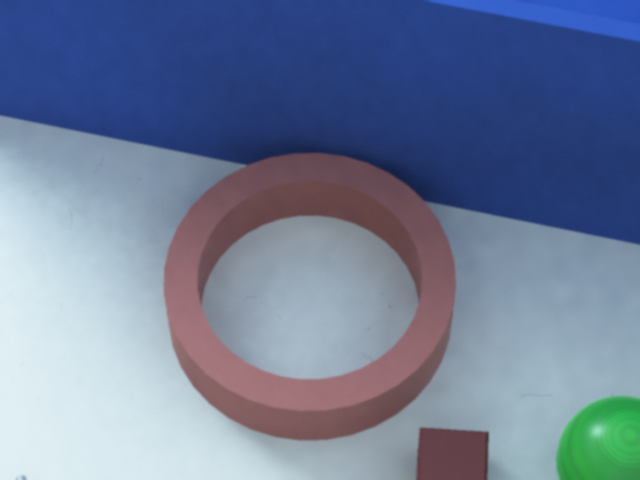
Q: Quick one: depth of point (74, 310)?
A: 71.3 cm
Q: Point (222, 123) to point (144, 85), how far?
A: 3.1 cm
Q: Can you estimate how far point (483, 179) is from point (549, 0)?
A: 9.7 cm
